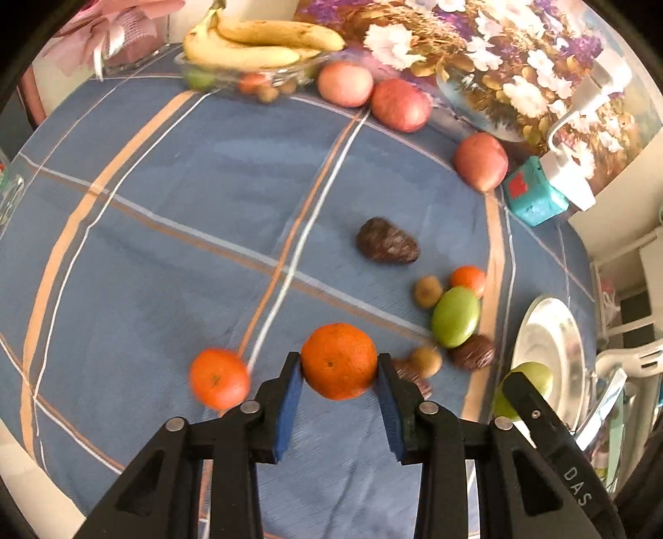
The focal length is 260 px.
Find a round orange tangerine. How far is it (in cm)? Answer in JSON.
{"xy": [339, 361], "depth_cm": 10.1}
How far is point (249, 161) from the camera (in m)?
0.208
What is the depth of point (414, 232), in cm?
23.1
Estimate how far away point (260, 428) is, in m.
0.068
